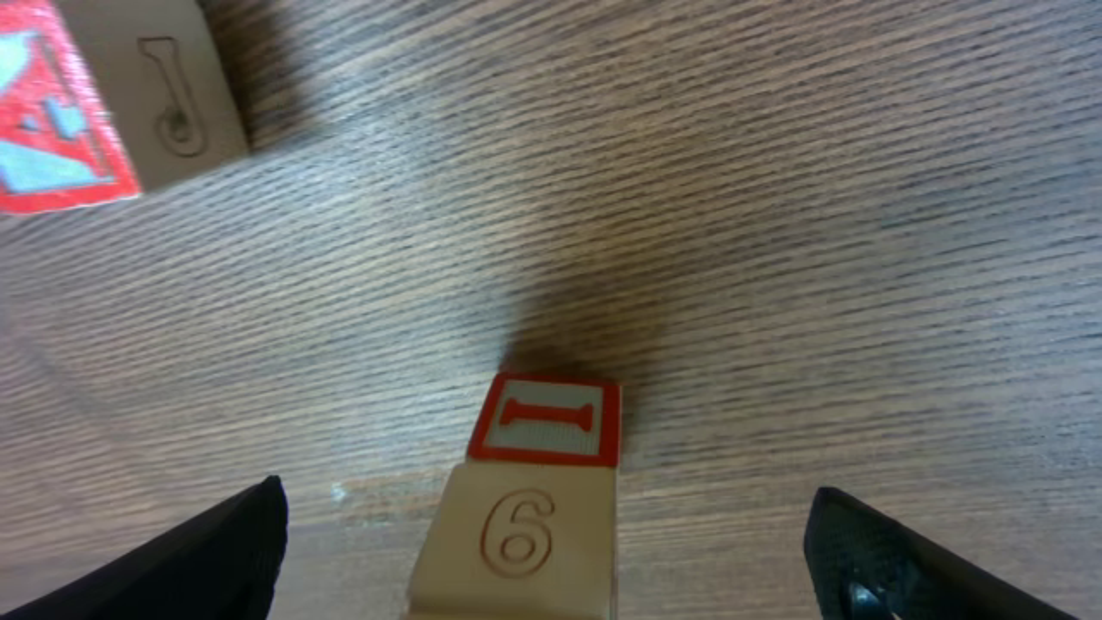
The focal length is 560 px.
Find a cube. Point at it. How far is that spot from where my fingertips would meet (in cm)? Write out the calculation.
Where the fingertips would meet: pixel (544, 513), depth ≈ 9.5 cm
Cube: pixel (519, 551), depth ≈ 8.9 cm
Forward = object depth - fingertip depth = 8.9 - 9.5 = -0.6 cm
Right of the fingertips ≈ -0.4 cm
Down from the fingertips ≈ 0.4 cm
Total distance = √(forward² + right² + down²) = √((-0.6)² + (-0.4)² + 0.4²) = 0.8 cm
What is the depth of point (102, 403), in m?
0.160
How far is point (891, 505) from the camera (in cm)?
13.7
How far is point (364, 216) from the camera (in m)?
0.121
